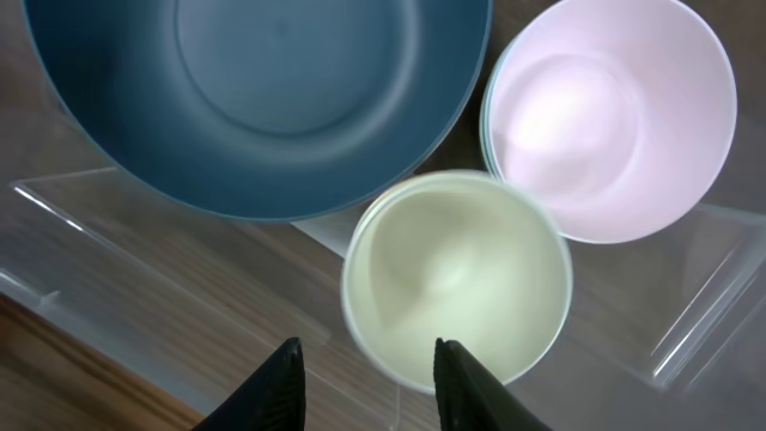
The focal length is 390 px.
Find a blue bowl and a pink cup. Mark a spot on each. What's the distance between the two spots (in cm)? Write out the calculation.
Blue bowl: at (267, 105), depth ≈ 22.1 cm
Pink cup: at (611, 120), depth ≈ 22.4 cm
Difference in the image plane ≈ 19.9 cm
Depth difference = 22.4 - 22.1 = 0.3 cm
Straight-line distance = sqrt(difference in the image plane^2 + depth difference^2) = sqrt(19.9^2 + 0.3^2) = 19.9 cm
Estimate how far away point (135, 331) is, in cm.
25.7
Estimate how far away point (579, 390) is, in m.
0.28
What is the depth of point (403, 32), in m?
0.21
